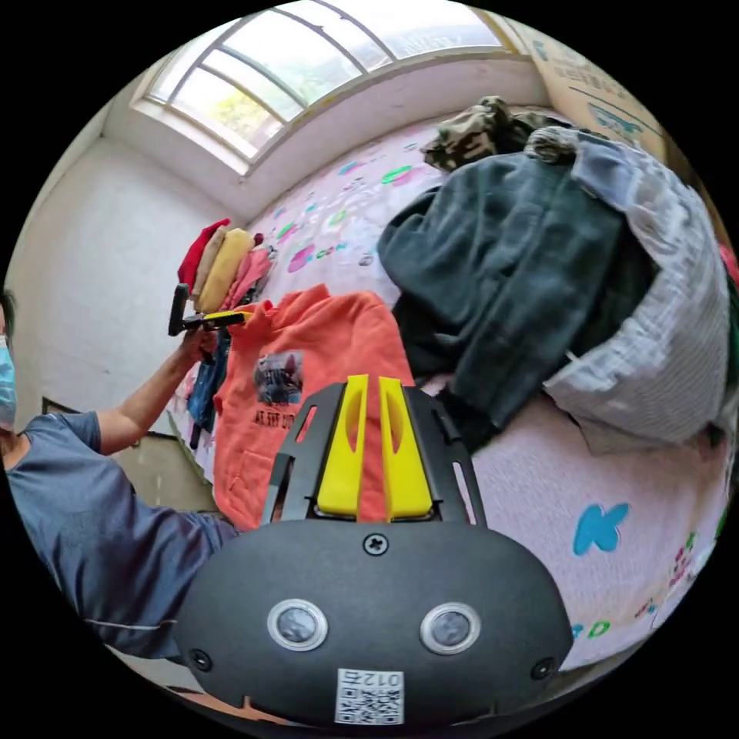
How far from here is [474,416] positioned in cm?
32.6

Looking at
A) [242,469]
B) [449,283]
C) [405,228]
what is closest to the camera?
[449,283]

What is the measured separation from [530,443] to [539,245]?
312mm

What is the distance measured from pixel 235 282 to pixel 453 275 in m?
1.009

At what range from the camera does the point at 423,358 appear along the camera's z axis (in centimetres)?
40.5

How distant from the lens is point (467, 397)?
1.077 ft

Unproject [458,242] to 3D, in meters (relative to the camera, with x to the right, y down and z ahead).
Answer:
(0.189, -0.283, 0.382)

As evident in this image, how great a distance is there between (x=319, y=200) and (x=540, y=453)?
1561 mm

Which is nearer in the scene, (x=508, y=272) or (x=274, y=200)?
(x=508, y=272)

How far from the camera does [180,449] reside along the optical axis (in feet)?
6.224

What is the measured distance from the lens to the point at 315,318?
518mm

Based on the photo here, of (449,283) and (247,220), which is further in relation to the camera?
(247,220)

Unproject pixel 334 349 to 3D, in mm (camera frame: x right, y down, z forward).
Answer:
(-83, -66, 513)

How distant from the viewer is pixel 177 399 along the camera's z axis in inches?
61.23

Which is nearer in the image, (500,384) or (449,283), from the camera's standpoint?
(500,384)

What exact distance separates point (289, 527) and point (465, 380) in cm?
33.4

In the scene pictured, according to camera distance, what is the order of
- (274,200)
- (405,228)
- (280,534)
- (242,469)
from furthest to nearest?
1. (274,200)
2. (242,469)
3. (405,228)
4. (280,534)

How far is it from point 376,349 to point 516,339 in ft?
0.802

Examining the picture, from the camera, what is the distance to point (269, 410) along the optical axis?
1.973 ft

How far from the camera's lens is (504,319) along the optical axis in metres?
0.283

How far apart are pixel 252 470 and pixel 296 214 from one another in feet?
5.034

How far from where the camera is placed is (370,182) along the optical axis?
0.811m

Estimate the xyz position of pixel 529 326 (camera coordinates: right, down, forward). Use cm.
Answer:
(23.2, -7.3, 25.7)
